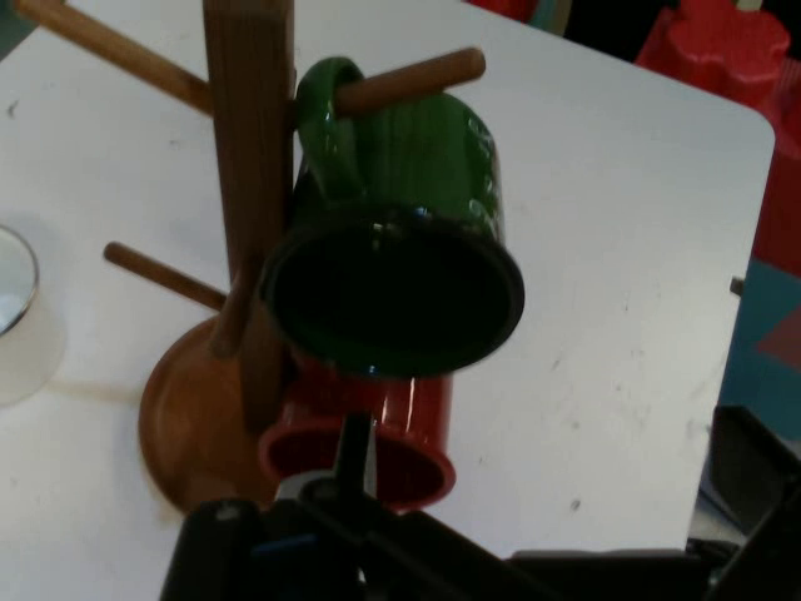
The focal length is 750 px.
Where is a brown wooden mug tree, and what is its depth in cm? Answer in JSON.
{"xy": [213, 393], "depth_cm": 45.9}
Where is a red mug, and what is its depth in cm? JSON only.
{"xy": [409, 410], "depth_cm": 34.2}
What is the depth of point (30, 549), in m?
0.420
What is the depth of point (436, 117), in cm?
26.5
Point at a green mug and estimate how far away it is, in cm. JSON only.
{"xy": [393, 281], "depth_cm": 29.0}
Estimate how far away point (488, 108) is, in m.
0.638
